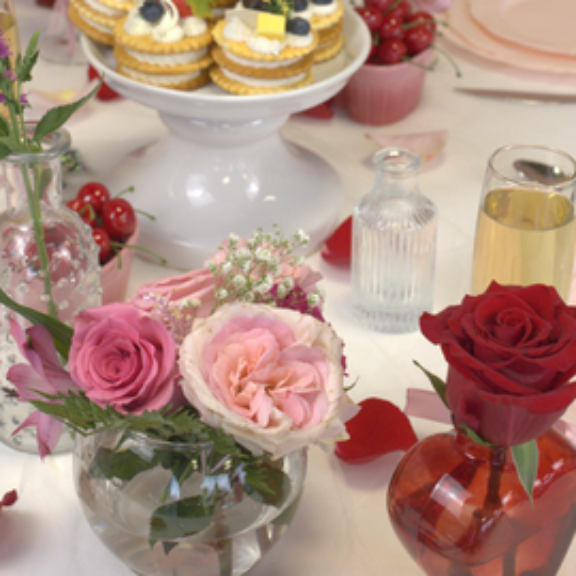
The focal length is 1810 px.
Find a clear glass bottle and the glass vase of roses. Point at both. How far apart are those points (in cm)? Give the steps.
Clear glass bottle: at (26, 272), depth ≈ 112.9 cm
Glass vase of roses: at (493, 468), depth ≈ 98.9 cm
Difference in the image plane ≈ 28.6 cm
Depth difference = 112.9 - 98.9 = 14.0 cm
Straight-line distance = √(difference in the image plane² + depth difference²) = √(28.6² + 14.0²) = 31.8 cm
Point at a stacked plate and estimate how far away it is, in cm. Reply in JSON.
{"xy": [574, 20], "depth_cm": 173.7}
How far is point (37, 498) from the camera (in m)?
1.13
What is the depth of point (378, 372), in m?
1.23
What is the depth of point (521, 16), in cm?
174.8
